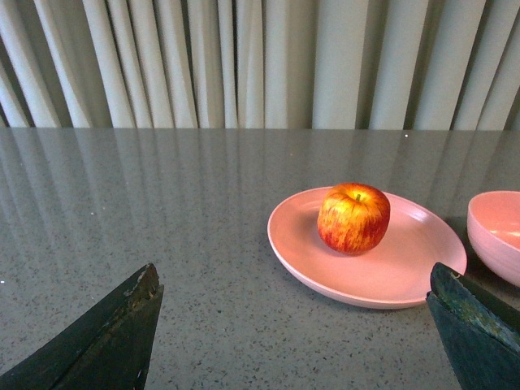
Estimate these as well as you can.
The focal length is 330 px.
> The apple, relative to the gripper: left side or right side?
right
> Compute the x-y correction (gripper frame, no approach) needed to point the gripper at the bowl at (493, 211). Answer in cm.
25.2 to the right, then 12.1 down
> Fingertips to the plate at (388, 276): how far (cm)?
24.5
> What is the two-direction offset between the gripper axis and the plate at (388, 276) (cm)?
11.6 to the right, then 15.1 down
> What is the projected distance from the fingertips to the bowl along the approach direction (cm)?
22.5
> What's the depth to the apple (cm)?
30.2
